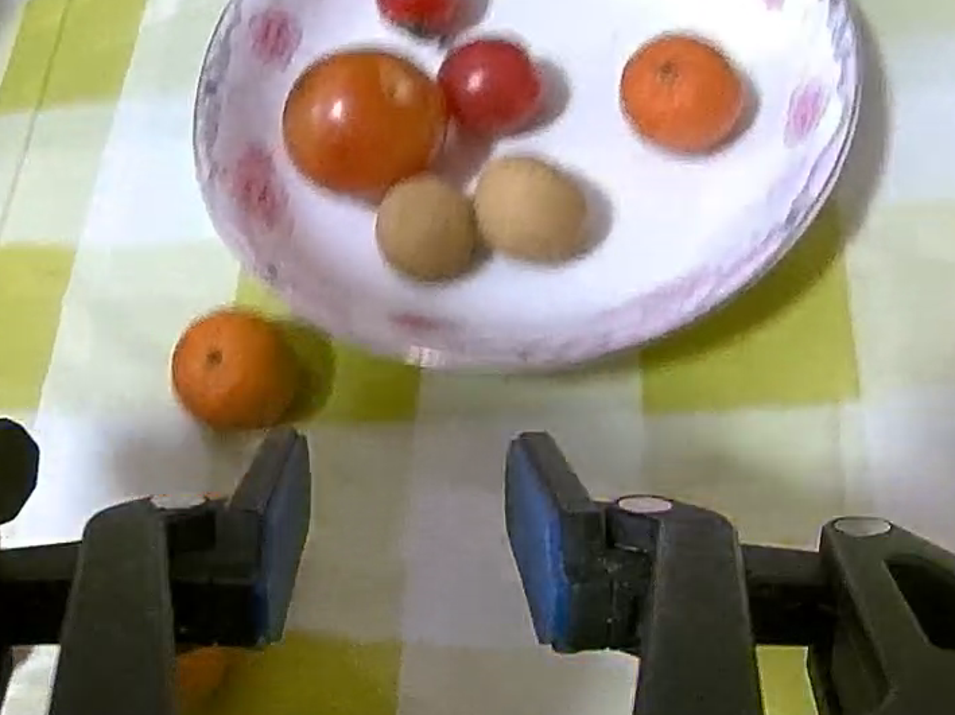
A card covers exactly one half of the image, left or right. Which half must it be if the loose orange near [236, 369] is showing? right
If the photo were read like a map with north at the top, which of the large tomato near [364, 117] or the loose orange near [236, 369] would be further north? the large tomato
